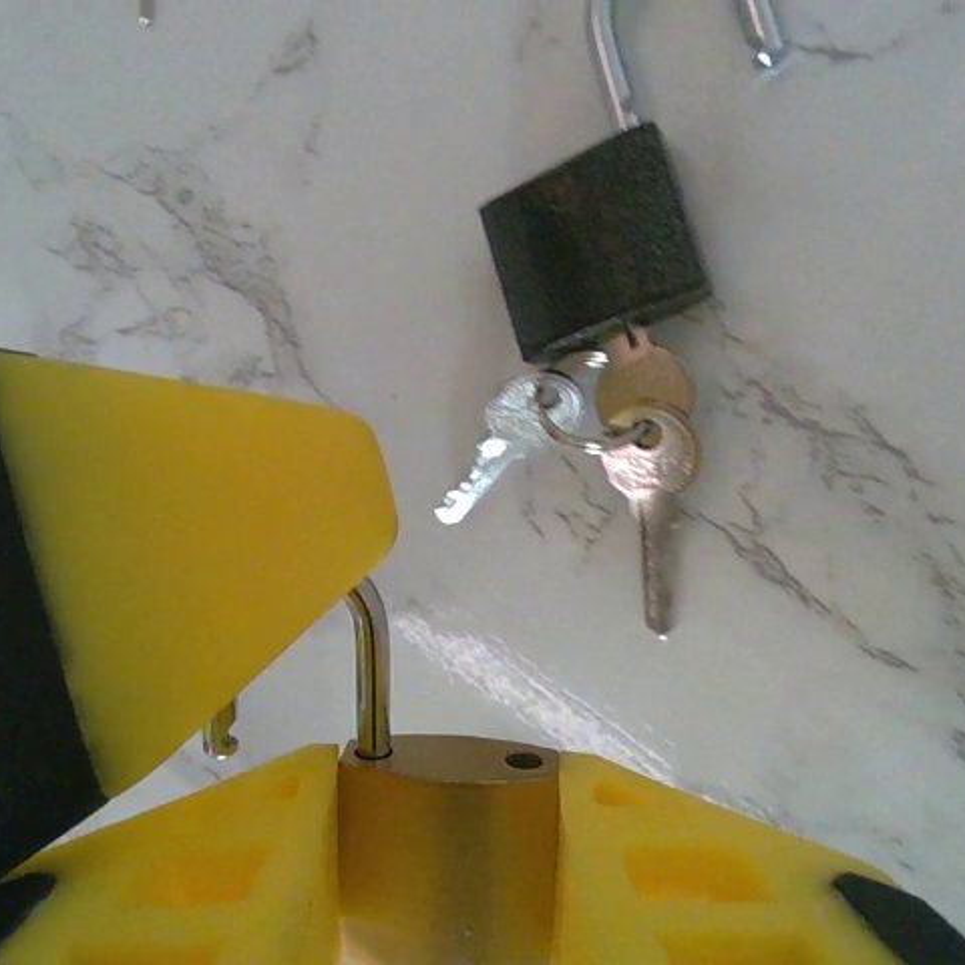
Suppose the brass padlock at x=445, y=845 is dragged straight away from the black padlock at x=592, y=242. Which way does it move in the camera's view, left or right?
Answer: Left
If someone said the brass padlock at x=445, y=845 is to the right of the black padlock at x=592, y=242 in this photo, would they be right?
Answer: No
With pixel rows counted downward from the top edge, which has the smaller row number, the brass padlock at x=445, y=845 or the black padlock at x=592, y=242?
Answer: The black padlock
